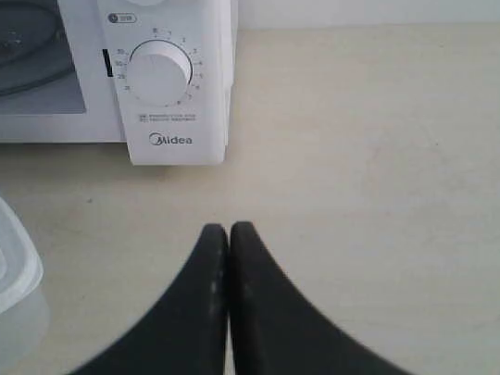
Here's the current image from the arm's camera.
the dials camera depth = 0.327 m.
one of the dials grip opening = 0.046 m.
